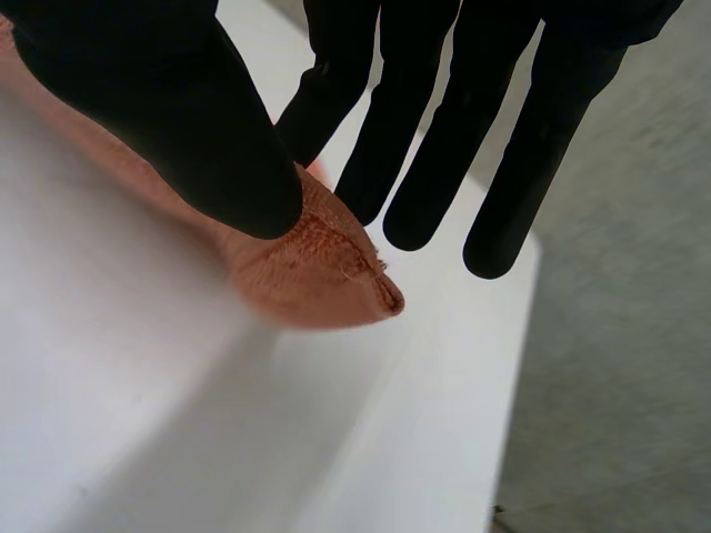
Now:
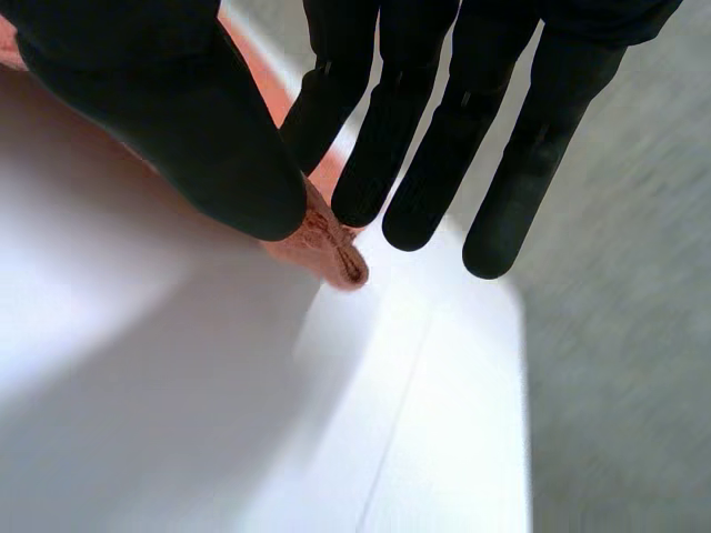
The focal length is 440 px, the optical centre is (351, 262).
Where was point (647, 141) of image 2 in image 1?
[643, 101]
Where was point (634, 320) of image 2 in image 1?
[643, 256]
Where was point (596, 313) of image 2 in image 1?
[608, 251]
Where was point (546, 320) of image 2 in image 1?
[565, 259]
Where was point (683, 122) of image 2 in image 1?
[675, 83]
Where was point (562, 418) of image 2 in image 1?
[585, 343]
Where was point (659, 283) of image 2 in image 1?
[662, 224]
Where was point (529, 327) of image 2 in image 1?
[551, 265]
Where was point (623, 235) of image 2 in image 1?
[628, 183]
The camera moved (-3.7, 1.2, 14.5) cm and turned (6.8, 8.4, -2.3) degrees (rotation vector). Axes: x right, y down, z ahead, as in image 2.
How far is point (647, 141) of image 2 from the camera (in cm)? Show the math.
Match in image 1: (643, 101)
Lens distortion: small
Corrected for the turn = (643, 101) rotated by (-6.8, -8.4, 2.3) degrees = (555, 177)
Shift in x = 555 - 647 = -92 px
Pixels from centre = 555 - 351 = 204 px
Depth = (focal length * move right - pixels from centre * move ahead) / shift = (440 * (-3.7) - 204 * 14.5) / (-92) = (-1628 - 2958) / (-92) = -4586 / (-92) = 49.8 cm
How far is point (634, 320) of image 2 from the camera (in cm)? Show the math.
Match in image 1: (643, 256)
Lens distortion: small
Corrected for the turn = (643, 256) rotated by (-6.8, -8.4, 2.3) degrees = (558, 317)
Shift in x = 558 - 634 = -76 px
Pixels from centre = 558 - 351 = 207 px
Depth = (focal length * move right - pixels from centre * move ahead) / shift = (440 * (-3.7) - 207 * 14.5) / (-76) = (-1628 - 3001.5) / (-76) = -4629.5 / (-76) = 60.9 cm
